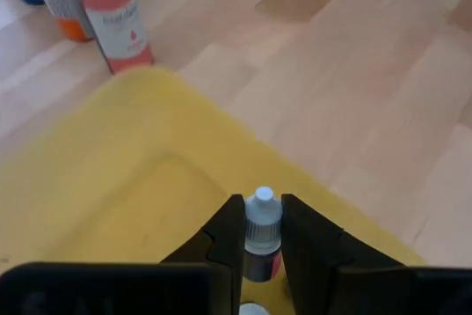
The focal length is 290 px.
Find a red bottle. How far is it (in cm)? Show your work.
Location: (122, 36)
Endpoints: (97, 38), (142, 24)
Size in pixels = sqrt((142 - 97)^2 + (38 - 24)^2) = 47 px
Physical size ≈ 3.1 cm
Distance = focal length * physical size / size in pixels = 290 * 3.1 / 47 = 19.1 cm
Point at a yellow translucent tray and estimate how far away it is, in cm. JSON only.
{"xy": [102, 196], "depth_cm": 17.9}
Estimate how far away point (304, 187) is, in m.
0.183
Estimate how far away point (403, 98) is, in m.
0.217
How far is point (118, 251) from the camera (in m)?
0.164
